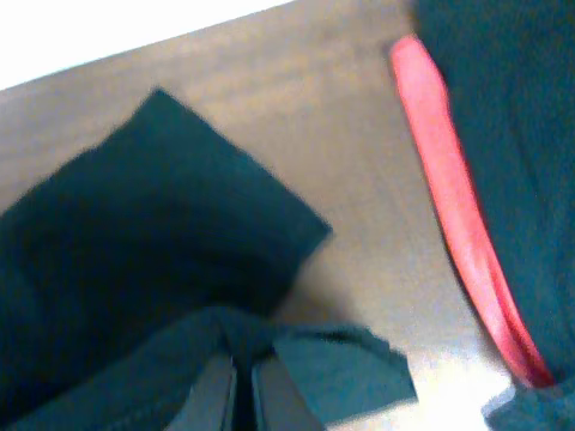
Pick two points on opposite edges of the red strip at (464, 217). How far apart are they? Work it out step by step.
True size ≈ 34.5 cm
Edges: (400, 40), (525, 383)
Size in pixels = √((525 - 400)² + (383 - 40)²) = 365 px
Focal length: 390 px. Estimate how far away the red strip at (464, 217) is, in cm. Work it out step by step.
Depth = focal length · true size / size in pixels = 390 · 34.5 / 365 = 36.9 cm
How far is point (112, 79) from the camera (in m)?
0.495
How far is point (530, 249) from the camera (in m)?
0.334
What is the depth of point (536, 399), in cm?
30.8
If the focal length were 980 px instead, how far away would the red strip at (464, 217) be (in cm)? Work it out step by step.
Depth = focal length · true size / size in pixels = 980 · 34.5 / 365 = 92.6 cm
